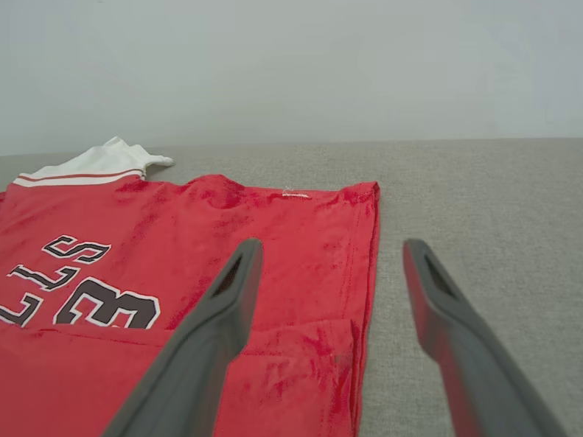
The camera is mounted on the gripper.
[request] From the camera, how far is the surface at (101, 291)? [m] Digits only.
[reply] 0.282
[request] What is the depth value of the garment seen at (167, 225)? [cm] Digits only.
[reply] 33.5
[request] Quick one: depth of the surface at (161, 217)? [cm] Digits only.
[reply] 34.6
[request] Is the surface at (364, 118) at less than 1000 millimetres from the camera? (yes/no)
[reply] Yes.
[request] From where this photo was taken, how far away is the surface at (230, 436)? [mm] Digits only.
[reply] 189
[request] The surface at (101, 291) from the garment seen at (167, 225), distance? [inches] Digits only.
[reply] 3.1
